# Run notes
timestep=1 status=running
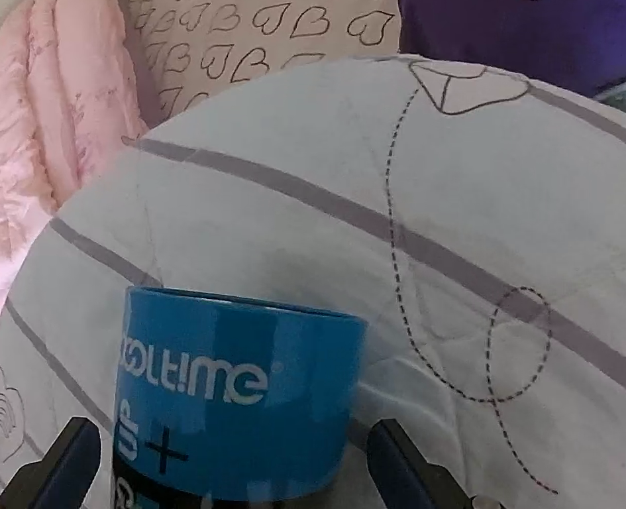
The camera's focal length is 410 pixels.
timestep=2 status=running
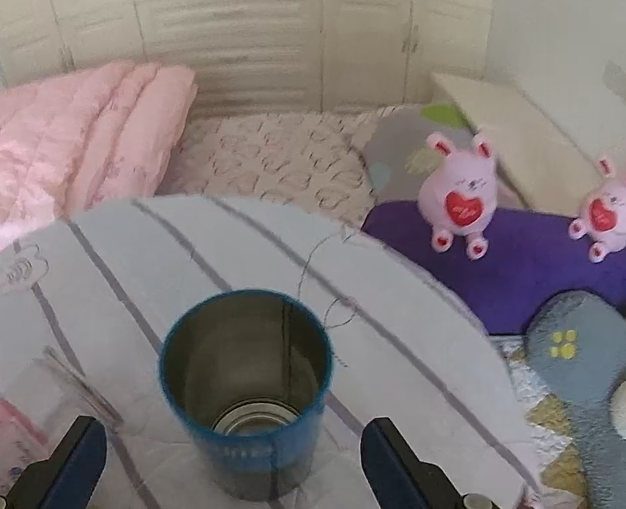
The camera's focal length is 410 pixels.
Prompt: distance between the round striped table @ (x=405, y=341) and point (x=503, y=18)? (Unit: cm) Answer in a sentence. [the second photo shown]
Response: My estimate is 182.5 centimetres.

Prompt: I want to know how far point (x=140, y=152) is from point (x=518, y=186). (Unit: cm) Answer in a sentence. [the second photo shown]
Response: My estimate is 93.5 centimetres.

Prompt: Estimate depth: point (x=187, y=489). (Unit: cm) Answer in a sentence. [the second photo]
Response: I'd say 19.5 centimetres.

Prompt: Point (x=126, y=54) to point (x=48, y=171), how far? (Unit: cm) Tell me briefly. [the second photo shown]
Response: About 115.9 centimetres apart.

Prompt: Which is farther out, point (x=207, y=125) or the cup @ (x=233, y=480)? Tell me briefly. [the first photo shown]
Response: Point (x=207, y=125), by depth.

